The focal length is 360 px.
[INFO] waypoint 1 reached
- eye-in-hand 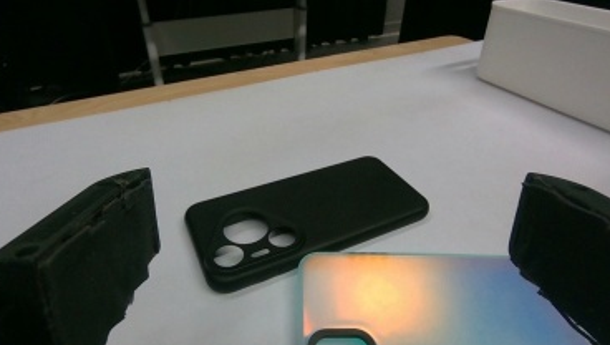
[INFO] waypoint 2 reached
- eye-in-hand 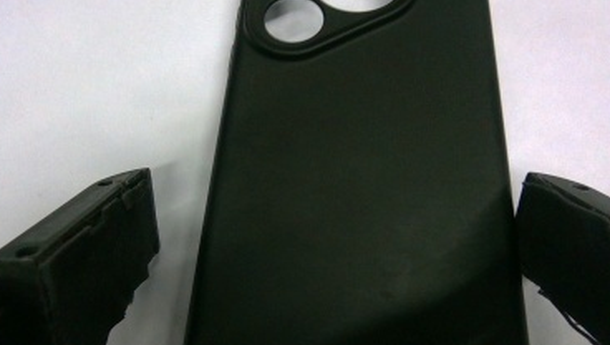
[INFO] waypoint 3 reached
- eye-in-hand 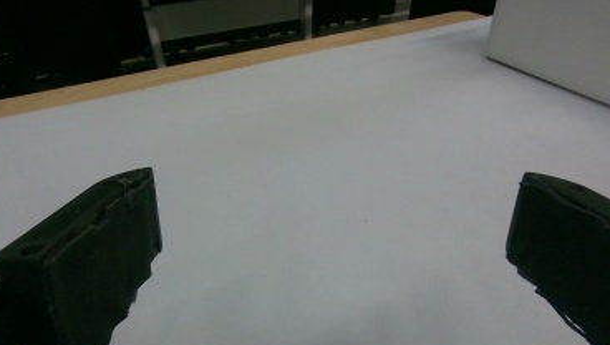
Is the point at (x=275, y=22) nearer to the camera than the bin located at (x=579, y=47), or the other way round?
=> the bin located at (x=579, y=47)
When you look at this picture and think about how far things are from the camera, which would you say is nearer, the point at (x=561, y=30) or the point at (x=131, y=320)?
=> the point at (x=131, y=320)
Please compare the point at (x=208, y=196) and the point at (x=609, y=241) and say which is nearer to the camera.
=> the point at (x=609, y=241)
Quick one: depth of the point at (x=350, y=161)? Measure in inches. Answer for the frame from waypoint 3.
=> 10.9 inches
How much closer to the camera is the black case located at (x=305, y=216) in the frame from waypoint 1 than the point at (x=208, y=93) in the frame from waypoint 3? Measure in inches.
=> 4.7 inches
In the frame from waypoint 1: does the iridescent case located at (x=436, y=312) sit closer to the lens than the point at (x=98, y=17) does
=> yes
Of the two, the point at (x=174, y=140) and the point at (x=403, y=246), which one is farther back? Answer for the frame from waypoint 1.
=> the point at (x=174, y=140)
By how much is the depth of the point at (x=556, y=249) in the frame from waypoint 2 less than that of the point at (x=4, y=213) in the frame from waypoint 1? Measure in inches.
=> 7.0 inches
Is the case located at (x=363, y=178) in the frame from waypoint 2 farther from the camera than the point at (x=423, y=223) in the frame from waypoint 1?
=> no
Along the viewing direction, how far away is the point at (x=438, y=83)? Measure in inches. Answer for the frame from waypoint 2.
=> 3.6 inches
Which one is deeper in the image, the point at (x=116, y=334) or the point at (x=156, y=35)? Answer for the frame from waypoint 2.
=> the point at (x=156, y=35)
